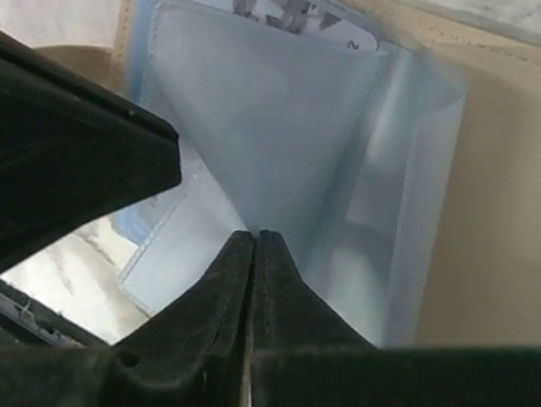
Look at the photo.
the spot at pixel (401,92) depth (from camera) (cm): 13.9
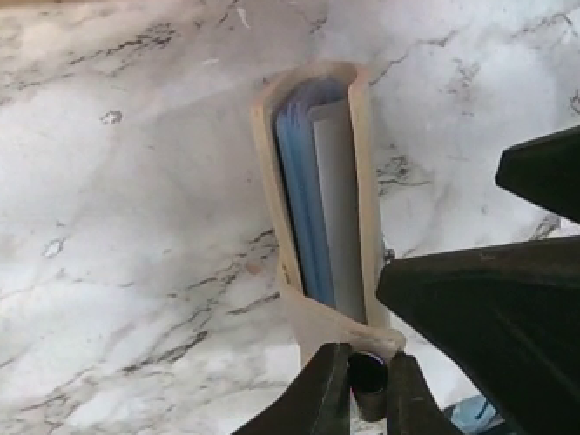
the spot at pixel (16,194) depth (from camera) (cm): 21.5
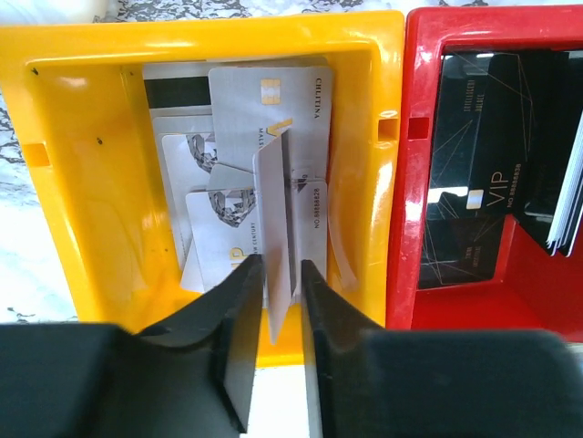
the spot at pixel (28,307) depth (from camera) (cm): 21.7
